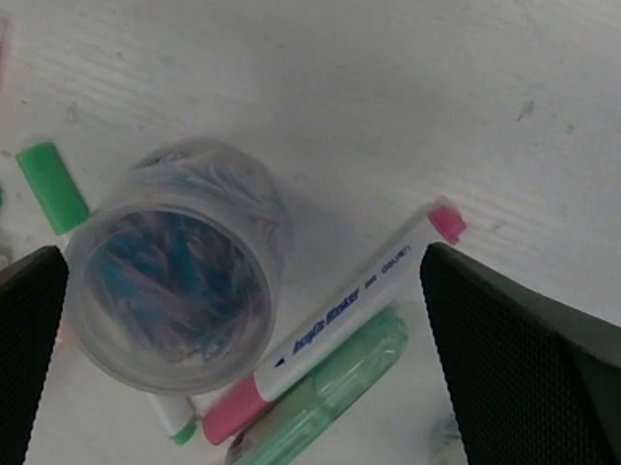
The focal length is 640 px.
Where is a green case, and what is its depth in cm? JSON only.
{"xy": [319, 401], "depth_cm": 21.2}
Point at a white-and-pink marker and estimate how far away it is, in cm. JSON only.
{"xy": [349, 320], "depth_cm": 21.2}
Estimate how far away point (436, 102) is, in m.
0.191
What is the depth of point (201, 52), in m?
0.196
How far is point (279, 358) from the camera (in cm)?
22.5
